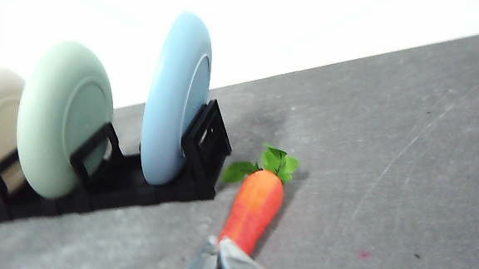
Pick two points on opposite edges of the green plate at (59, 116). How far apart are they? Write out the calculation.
True span ≈ 17.5 cm
Opposite edges: (28, 181), (93, 53)
Apparent span = √((93 - 28)² + (181 - 53)²) = 144 px
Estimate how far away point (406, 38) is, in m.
0.67
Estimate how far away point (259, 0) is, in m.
0.69
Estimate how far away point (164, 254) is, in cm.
36.9
